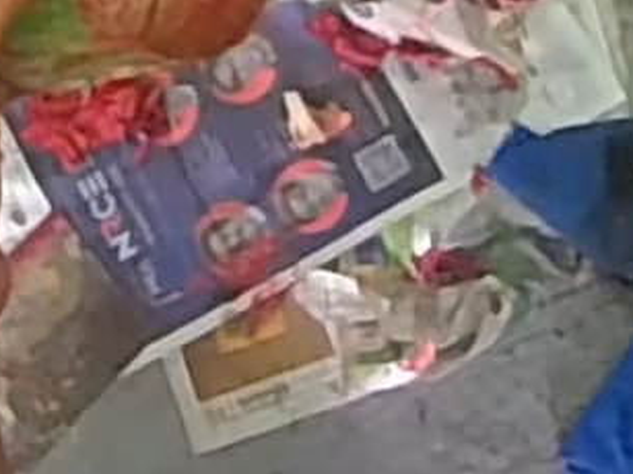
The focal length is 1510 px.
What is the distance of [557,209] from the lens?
886mm

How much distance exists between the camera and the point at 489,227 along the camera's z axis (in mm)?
905

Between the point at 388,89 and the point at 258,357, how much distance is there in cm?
17.8

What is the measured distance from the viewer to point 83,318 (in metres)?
0.908

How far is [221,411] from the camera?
0.900 metres

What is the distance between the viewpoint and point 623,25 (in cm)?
91.4

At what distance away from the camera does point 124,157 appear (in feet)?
3.000

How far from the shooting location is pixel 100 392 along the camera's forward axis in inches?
35.63

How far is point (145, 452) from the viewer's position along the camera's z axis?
0.897m

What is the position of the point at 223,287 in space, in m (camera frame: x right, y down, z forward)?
(-0.054, 0.030, 0.909)

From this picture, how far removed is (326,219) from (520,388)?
0.154m

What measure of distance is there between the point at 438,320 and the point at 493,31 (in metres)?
0.183

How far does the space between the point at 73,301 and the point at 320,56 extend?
20.5cm

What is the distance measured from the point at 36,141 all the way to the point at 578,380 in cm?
35.2

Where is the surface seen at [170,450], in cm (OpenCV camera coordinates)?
(-8.4, 12.4, 89.7)

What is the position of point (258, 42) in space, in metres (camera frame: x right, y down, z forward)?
(-0.034, -0.117, 0.913)

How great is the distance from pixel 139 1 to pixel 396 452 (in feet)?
1.415

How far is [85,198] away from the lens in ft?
2.998
